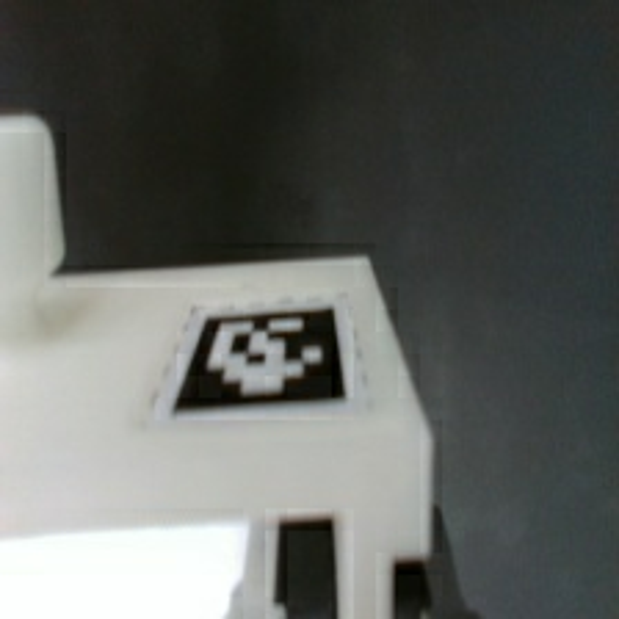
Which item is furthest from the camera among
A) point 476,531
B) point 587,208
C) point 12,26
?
point 476,531

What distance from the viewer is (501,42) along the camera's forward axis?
0.429ft

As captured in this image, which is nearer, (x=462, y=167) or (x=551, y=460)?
(x=462, y=167)

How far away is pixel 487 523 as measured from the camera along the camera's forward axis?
16.4 cm

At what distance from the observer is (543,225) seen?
0.470ft

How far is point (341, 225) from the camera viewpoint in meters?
0.137

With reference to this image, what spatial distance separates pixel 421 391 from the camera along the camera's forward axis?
0.495 ft

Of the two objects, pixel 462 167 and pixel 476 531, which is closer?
pixel 462 167

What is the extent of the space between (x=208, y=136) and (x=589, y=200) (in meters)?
0.122

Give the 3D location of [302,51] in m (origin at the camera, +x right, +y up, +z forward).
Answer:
(-0.003, 0.041, 0.126)

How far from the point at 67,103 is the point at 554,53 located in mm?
143

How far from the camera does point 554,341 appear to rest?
15.2 centimetres

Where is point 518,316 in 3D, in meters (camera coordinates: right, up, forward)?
(0.069, -0.002, 0.149)

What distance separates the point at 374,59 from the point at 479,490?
96 mm

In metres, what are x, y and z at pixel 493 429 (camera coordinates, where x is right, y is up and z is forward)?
(0.064, -0.025, 0.156)

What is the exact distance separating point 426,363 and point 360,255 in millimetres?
33

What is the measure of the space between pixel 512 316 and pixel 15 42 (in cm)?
15.8

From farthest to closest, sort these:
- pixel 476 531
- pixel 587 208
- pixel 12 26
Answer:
pixel 476 531 → pixel 587 208 → pixel 12 26

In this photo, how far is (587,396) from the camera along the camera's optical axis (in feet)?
0.516

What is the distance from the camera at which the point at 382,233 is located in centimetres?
13.9

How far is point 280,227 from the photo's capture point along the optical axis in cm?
13.6

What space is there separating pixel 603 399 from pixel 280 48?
0.133 metres
